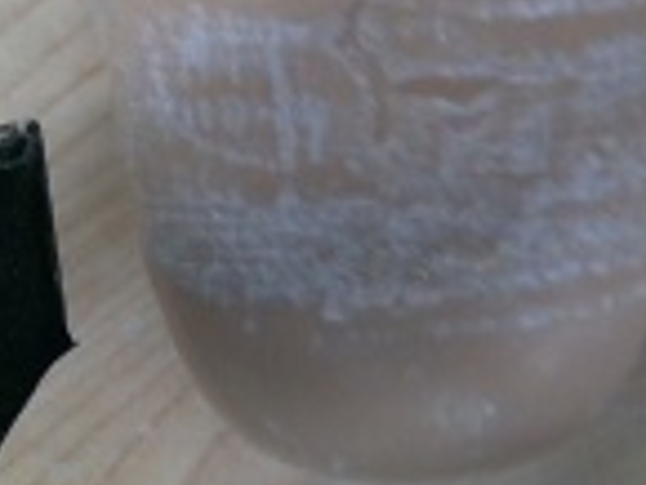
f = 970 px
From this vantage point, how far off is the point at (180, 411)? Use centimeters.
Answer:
14
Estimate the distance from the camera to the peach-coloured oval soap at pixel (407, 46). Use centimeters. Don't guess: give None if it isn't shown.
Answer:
8
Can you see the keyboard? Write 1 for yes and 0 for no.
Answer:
0
